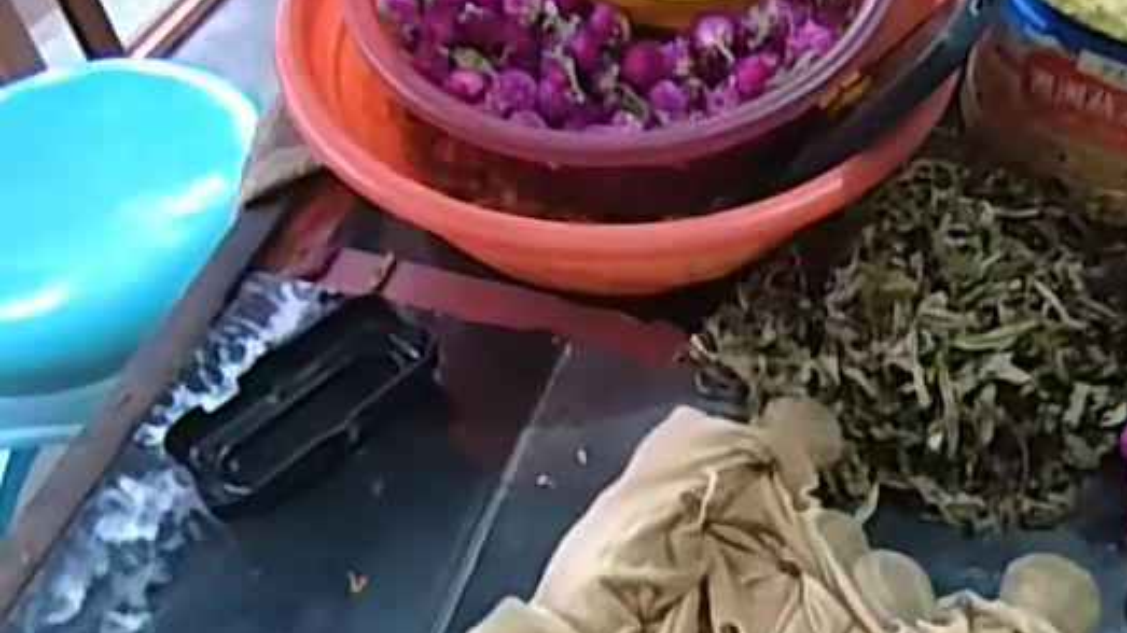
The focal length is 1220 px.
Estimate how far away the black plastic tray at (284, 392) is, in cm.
50.8
